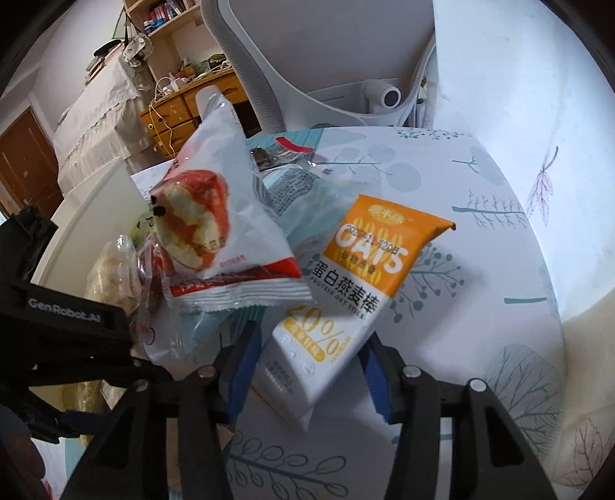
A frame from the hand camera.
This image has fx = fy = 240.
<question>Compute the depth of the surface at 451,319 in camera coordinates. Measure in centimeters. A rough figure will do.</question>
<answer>The distance from the camera to the surface at 451,319 is 12 centimeters.</answer>
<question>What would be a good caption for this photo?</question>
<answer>A gripper reaches for a snack packet at a table with a leaf-patterned surface.</answer>
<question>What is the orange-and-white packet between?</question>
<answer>The orange-and-white packet is between the two gripper fingers.</answer>
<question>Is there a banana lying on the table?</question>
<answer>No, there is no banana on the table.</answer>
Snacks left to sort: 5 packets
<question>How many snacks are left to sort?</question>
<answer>5 packets</answer>
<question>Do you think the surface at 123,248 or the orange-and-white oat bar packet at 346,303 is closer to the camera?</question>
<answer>Measured from the camera, the closer of the surface at 123,248 and the orange-and-white oat bar packet at 346,303 is the orange-and-white oat bar packet at 346,303.</answer>
